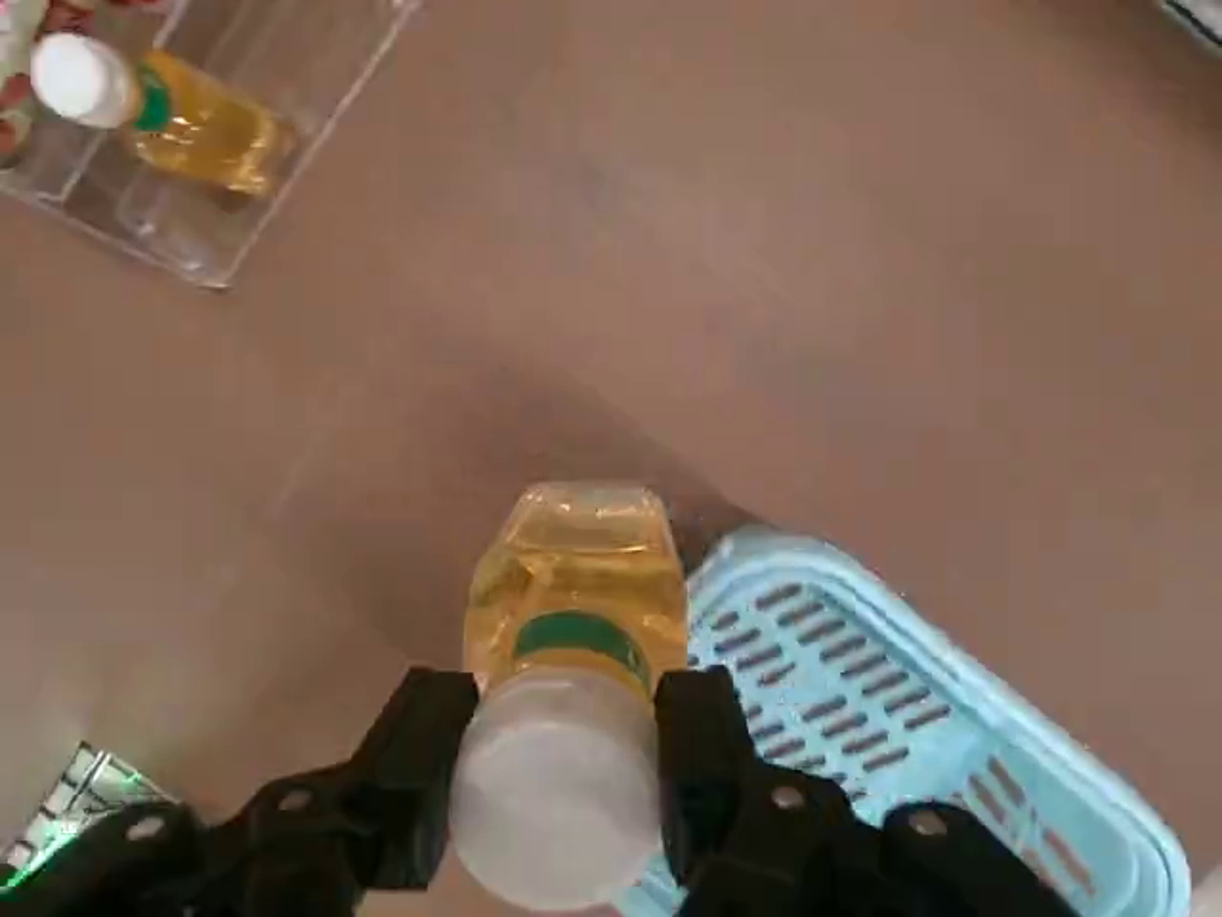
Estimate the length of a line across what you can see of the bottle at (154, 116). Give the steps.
Physical span ≈ 6.3 cm
Opposite edges: (136, 154), (182, 62)
Apparent span = √((182 − 136)² + (154 − 62)²) = 103 px
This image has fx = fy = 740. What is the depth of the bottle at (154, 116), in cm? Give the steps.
Distance = focal length × physical span ÷ apparent span = 740 × 6.3 ÷ 103 = 45.3 cm
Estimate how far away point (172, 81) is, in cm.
41.9
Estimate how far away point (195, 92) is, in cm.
43.1
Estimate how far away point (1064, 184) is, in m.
0.496
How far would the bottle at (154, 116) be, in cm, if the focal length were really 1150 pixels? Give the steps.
Distance = focal length × physical span ÷ apparent span = 1150 × 6.3 ÷ 103 = 70.3 cm
